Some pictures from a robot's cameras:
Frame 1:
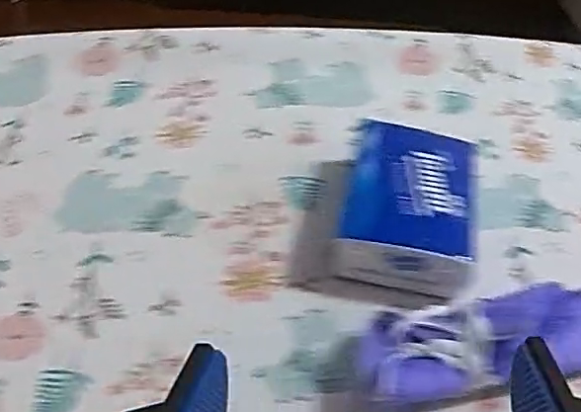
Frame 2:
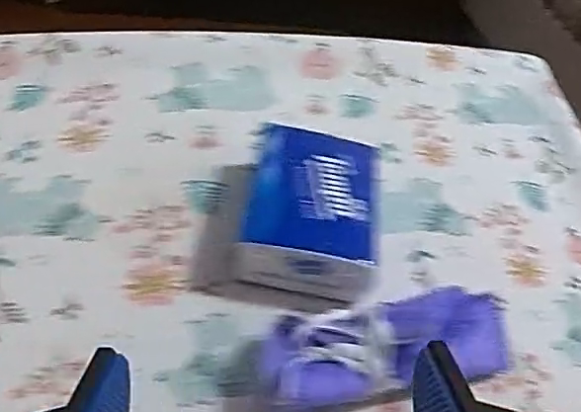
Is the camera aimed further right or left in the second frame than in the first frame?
right

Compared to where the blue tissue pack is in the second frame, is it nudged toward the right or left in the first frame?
right

